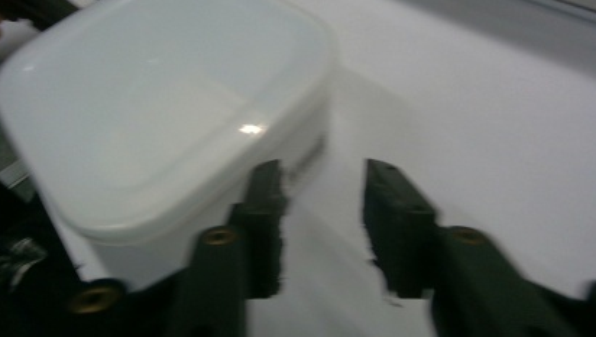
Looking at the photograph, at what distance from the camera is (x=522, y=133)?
0.160 m

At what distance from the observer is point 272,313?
0.134 m

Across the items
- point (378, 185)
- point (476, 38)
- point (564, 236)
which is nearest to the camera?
point (378, 185)

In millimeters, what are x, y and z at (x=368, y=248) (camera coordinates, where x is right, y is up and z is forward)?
(32, -36, 142)

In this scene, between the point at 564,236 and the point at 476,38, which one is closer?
the point at 564,236

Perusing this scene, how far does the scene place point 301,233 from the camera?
0.490 ft

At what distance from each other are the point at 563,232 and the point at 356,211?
0.087m

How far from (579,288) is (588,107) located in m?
0.096

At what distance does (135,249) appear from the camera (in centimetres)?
15.6

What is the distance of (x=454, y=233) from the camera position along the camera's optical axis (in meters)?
0.071

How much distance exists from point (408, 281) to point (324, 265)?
0.068 m

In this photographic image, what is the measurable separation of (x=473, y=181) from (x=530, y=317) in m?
0.114

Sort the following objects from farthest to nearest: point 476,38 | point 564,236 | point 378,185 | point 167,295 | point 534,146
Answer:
point 476,38 > point 534,146 > point 564,236 > point 378,185 > point 167,295

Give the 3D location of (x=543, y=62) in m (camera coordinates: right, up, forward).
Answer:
(0.141, 0.061, 0.180)

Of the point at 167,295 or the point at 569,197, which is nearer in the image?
the point at 167,295

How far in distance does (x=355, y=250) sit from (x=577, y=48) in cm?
17.7

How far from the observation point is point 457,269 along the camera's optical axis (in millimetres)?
61

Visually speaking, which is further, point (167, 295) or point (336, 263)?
point (336, 263)

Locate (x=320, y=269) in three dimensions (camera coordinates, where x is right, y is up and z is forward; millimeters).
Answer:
(10, -45, 140)

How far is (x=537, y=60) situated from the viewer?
18.1 centimetres

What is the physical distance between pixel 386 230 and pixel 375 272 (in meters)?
0.062

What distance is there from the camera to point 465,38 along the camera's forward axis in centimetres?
19.8

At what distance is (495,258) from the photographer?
6.3 cm
